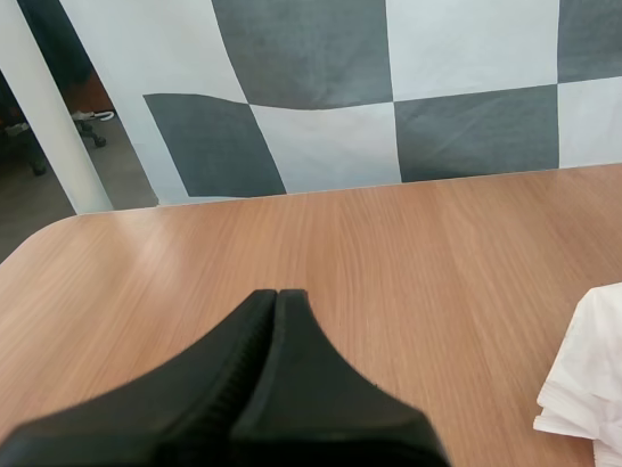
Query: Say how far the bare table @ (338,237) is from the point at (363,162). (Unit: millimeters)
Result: 110 millimeters
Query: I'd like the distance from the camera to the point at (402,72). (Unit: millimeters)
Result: The depth is 416 millimeters.
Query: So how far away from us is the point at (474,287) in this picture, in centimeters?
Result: Approximately 30.7 centimeters.
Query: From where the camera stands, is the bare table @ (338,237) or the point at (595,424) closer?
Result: The nearer one is the point at (595,424).
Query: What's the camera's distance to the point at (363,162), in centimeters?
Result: Somewhere near 45.8 centimeters.
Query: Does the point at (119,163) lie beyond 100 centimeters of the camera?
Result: yes
